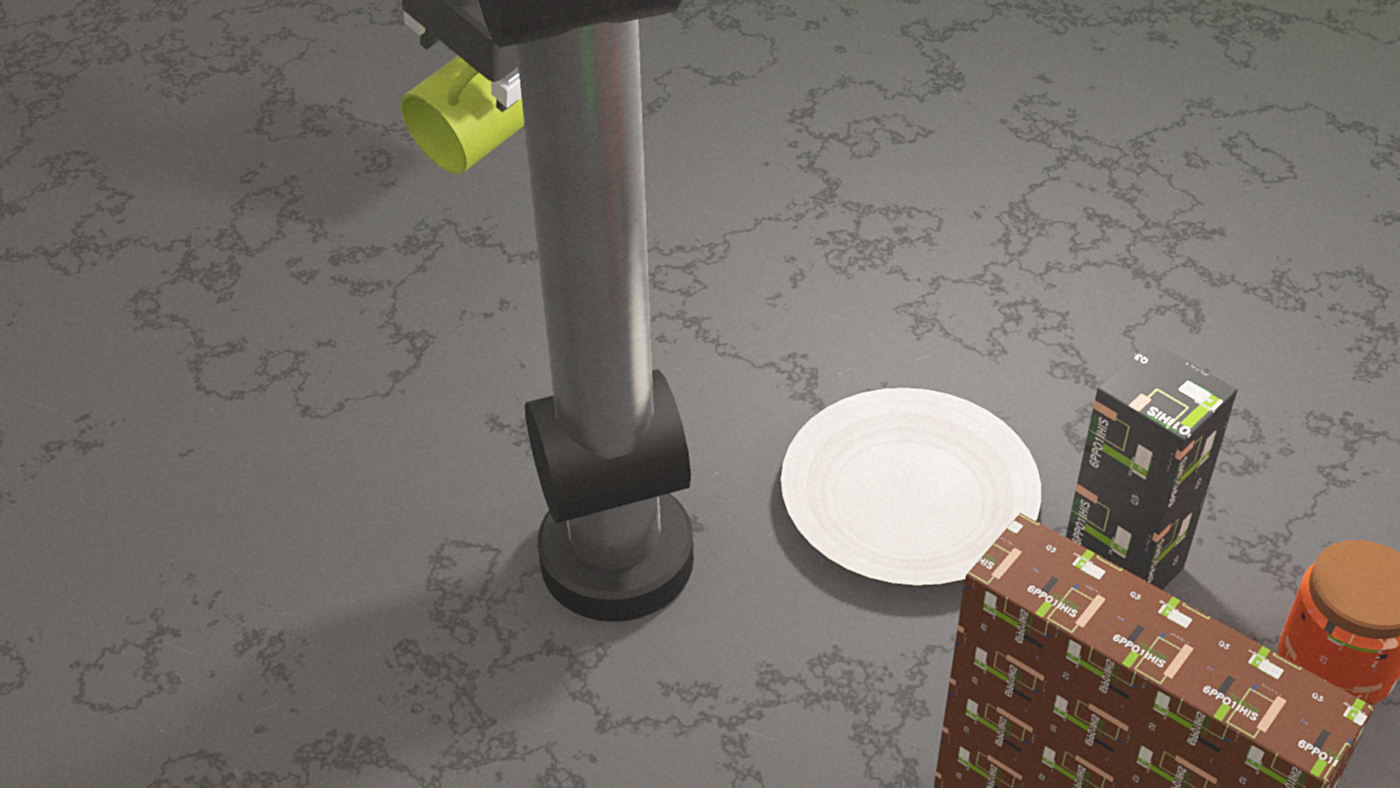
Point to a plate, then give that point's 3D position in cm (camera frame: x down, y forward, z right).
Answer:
(907, 484), at (7.1, 132.2, 16.2)

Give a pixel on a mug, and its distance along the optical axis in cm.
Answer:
(461, 112), 142.1 cm

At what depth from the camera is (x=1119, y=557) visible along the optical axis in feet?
3.97

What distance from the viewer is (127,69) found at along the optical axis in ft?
5.69

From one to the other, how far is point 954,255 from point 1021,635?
2.106 ft

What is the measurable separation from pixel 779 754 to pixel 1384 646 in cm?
40.9

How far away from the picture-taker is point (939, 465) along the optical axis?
4.380 feet

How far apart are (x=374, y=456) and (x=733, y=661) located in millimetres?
350

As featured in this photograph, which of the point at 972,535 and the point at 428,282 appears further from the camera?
the point at 428,282

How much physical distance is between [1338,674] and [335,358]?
32.59 inches

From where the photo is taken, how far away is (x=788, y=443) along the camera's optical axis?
1.36 metres

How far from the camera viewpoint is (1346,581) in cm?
113.5

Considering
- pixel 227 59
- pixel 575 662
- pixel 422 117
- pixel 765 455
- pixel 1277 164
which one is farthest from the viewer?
pixel 227 59

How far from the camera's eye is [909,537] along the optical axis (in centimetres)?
128.6

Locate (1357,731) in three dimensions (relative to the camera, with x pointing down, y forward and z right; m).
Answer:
(0.170, 0.852, 0.331)

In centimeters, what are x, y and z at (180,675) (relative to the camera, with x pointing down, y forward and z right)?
(20.3, 121.7, -37.4)

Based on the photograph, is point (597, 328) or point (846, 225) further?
point (846, 225)

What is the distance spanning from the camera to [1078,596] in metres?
0.91

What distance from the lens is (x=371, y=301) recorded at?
4.876ft
